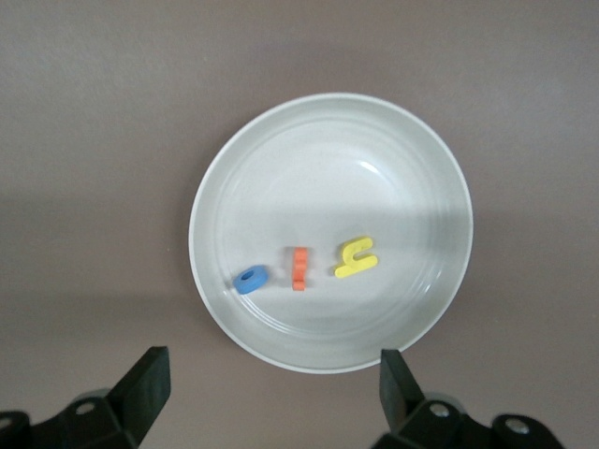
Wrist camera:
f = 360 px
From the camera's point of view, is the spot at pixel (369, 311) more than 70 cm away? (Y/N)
N

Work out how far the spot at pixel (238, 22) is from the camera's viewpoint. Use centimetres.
23.7 cm

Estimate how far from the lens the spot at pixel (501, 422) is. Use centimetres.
9.9 cm

